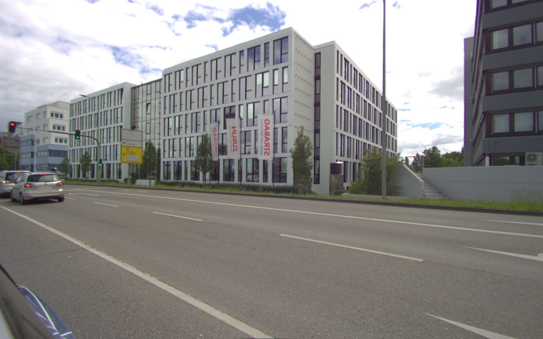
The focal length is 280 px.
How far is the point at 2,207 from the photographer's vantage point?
517 inches

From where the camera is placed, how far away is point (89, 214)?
10.1 metres

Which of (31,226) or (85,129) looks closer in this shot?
(31,226)

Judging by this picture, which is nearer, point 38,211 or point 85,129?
point 38,211

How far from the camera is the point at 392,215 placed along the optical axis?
8659 mm

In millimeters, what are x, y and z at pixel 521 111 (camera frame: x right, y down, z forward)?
(19830, -4332, 21970)

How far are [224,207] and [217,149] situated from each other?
64.0 feet

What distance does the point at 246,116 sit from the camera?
36678mm

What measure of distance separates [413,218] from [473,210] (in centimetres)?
299

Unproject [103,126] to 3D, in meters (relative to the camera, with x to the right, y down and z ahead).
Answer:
(-33.85, -8.44, 58.25)

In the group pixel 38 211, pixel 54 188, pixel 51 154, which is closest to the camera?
pixel 38 211

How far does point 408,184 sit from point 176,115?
3716 centimetres

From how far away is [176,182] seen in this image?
44.2 metres

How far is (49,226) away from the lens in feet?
25.9

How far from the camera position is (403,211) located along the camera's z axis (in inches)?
380

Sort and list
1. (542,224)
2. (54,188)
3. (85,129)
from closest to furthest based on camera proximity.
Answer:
1. (542,224)
2. (54,188)
3. (85,129)

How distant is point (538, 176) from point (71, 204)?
72.0ft

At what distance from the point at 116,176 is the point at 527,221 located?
2352 inches

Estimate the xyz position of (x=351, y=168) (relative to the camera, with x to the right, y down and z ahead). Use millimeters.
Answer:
(12319, -66, 41434)

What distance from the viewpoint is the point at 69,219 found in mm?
9167

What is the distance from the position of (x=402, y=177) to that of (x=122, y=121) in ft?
173

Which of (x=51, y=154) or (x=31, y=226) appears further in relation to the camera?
(x=51, y=154)

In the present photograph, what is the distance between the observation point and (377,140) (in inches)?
2163
